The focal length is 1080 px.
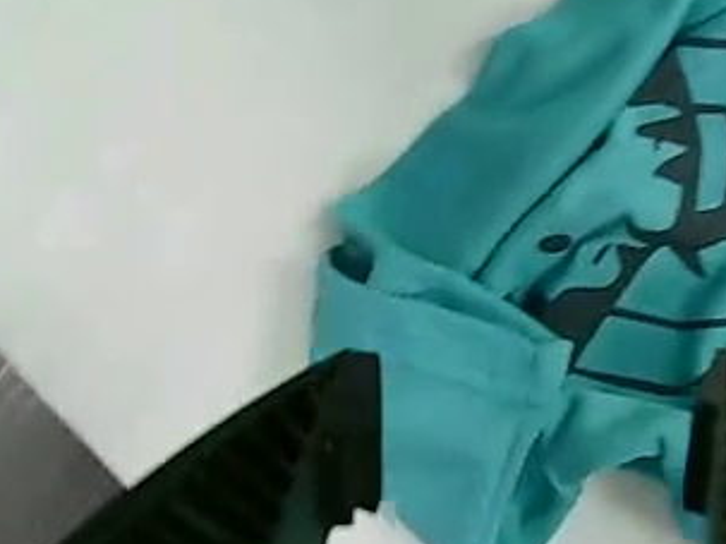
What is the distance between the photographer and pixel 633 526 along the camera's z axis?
1.015 feet

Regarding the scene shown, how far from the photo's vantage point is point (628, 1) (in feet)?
1.00

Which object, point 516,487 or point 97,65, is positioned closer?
point 516,487

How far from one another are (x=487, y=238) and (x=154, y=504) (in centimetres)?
21.8

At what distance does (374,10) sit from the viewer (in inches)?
14.10

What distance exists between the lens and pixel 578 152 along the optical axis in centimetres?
30.3

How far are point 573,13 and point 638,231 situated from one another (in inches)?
2.76

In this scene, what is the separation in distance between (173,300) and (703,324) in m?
0.18

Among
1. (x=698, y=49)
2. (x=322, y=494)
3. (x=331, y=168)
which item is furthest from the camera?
(x=331, y=168)

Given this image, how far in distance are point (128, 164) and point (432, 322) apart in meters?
0.15

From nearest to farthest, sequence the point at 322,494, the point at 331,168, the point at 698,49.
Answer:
the point at 322,494 → the point at 698,49 → the point at 331,168

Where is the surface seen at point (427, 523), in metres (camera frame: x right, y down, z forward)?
(0.019, 0.072, 0.312)

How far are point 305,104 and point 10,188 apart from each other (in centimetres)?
12.1

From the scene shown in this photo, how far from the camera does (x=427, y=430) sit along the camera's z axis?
0.30 m

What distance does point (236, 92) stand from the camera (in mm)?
375

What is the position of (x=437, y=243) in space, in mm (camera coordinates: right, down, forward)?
(22, -9, 320)

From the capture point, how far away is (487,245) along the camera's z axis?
0.31 meters

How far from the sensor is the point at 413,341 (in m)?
0.30

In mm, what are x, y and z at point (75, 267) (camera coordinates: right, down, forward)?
(-102, -2, 393)

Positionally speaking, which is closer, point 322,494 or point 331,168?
point 322,494

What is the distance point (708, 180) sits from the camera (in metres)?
0.30

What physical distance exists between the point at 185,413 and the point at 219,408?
0.51 inches
